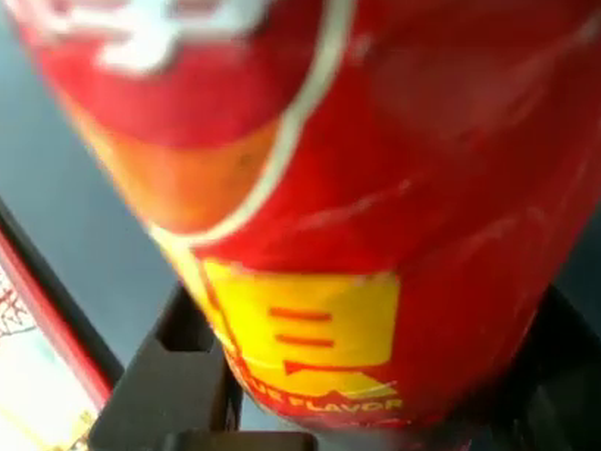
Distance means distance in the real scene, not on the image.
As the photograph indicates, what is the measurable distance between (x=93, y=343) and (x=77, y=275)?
0.039m

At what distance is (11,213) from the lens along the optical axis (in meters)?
0.264

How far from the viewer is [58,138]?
28.6cm

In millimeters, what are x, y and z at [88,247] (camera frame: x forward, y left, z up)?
(246, 106, -11)

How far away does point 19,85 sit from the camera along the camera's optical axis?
12.49 inches

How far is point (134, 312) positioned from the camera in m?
0.222

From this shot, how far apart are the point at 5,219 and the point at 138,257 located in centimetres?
8.6

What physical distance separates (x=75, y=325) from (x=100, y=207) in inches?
2.57

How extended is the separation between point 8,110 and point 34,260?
123 millimetres

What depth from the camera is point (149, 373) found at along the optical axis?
82mm

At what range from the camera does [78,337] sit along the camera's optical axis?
217 mm

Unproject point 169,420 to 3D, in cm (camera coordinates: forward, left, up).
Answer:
(7.4, 2.0, -3.0)

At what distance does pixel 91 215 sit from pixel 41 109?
95mm

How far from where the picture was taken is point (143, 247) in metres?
0.239

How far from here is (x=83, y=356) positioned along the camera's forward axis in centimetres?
21.2

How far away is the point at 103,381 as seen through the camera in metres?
0.204

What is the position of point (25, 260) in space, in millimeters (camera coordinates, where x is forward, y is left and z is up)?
(244, 136, -17)
